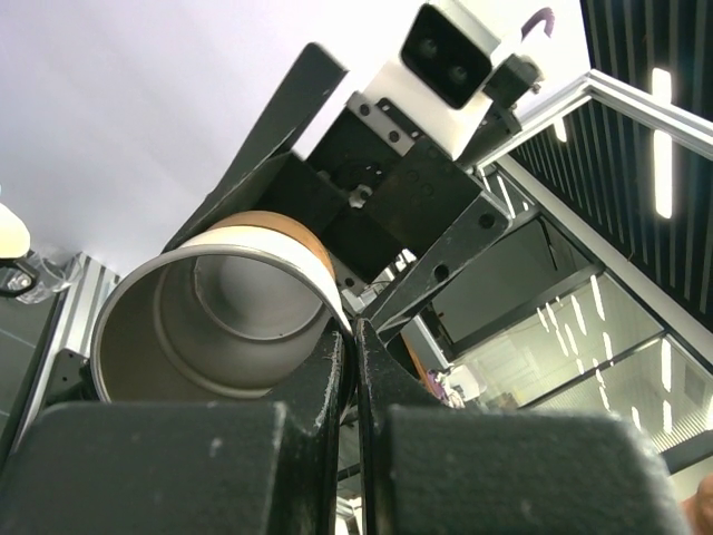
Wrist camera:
Query: Compute the depth of the surface at (x=500, y=369) in camera coordinates.
A: 191 in B: 61 in C: 108 in D: 336 in
Result: A
Query: At what distance from the camera does the surface at (x=138, y=106) appear?
A: 25 in B: 17 in C: 11 in D: 7 in
Result: A
Query: Is the camera closer to the surface at (x=130, y=210) than to the surface at (x=296, y=376)?
A: No B: Yes
Result: A
